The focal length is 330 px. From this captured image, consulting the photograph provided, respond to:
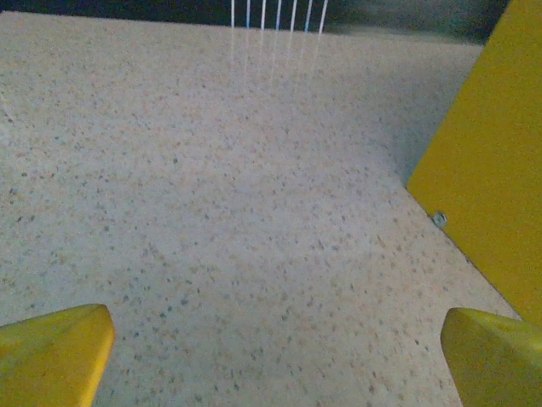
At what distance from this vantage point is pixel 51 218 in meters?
0.203

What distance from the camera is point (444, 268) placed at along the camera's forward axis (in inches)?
8.01

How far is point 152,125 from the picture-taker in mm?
271

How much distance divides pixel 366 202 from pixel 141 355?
0.167 meters

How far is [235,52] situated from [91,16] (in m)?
0.187

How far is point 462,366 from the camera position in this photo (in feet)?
0.273

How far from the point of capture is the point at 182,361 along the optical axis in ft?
0.512

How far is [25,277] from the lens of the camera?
0.176 metres

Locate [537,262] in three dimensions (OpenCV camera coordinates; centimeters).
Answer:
(13.9, 3.1, 17.1)

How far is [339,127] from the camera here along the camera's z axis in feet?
0.955

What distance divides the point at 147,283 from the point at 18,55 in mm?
304

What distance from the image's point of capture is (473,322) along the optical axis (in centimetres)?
7.8

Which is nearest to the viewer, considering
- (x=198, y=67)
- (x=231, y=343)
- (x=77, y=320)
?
(x=77, y=320)

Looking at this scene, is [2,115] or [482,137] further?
[2,115]

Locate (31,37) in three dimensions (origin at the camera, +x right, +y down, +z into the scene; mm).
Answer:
(-257, -177, 352)

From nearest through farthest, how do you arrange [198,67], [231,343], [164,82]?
[231,343] < [164,82] < [198,67]

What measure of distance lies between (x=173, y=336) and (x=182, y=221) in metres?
0.072

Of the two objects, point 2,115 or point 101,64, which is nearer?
point 2,115

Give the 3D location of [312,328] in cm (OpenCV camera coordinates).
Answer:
(2.1, 6.5, 17.2)

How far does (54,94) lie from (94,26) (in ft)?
0.486

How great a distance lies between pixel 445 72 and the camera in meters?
0.379

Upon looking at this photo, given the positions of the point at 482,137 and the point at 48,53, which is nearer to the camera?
the point at 482,137

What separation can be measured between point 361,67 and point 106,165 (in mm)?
285
